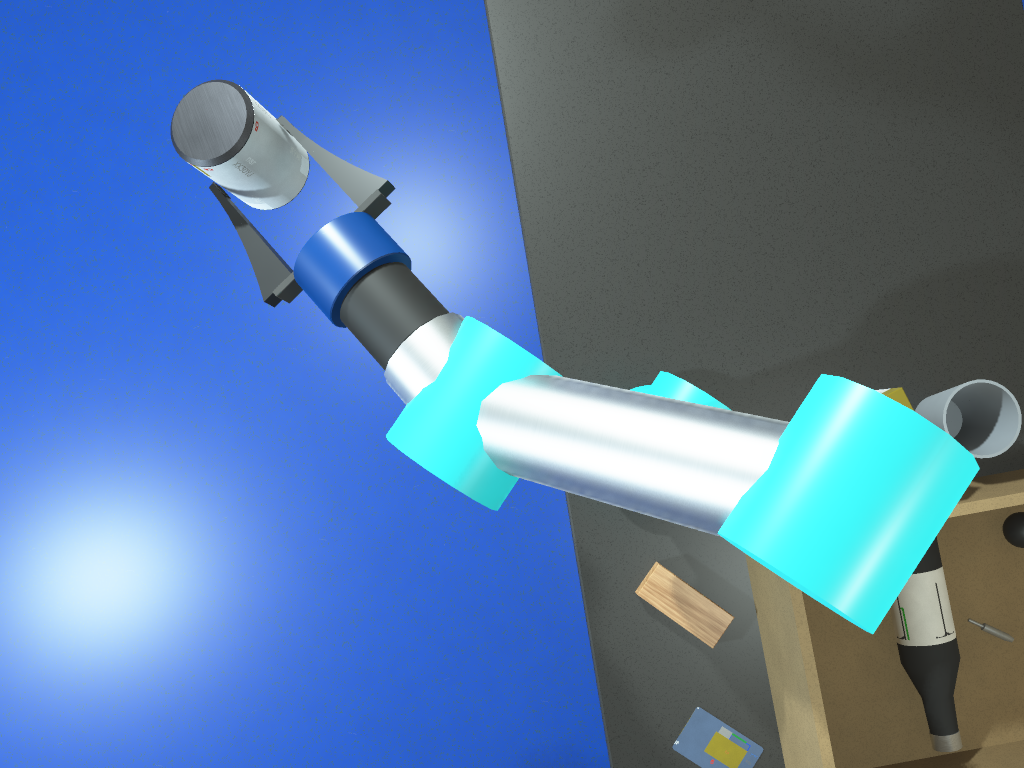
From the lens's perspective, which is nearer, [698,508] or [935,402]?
[698,508]

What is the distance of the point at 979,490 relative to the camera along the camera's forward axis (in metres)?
1.025

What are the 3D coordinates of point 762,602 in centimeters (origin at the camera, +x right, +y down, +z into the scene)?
(26.6, 23.2, 108.2)

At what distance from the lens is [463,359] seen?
73.3cm

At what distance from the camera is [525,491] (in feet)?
6.740

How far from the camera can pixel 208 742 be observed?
6.662ft

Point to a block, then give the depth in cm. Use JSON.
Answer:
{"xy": [684, 604], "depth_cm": 110.3}

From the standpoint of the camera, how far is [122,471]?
2054 millimetres

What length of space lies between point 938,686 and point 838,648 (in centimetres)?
10.5

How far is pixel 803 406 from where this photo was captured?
0.584 m

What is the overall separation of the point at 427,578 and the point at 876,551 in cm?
158.2

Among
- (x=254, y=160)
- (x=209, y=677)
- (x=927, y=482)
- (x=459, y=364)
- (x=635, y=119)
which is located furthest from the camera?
(x=209, y=677)

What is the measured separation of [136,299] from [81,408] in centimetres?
24.6

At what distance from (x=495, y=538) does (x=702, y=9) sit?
1.184 metres

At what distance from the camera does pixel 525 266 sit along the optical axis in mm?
2075

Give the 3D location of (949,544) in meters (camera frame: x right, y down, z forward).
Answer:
(0.482, 0.177, 1.124)

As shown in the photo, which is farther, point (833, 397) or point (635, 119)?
point (635, 119)

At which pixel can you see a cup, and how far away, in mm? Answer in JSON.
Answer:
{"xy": [976, 416], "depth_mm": 1102}

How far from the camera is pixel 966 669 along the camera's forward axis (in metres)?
1.118
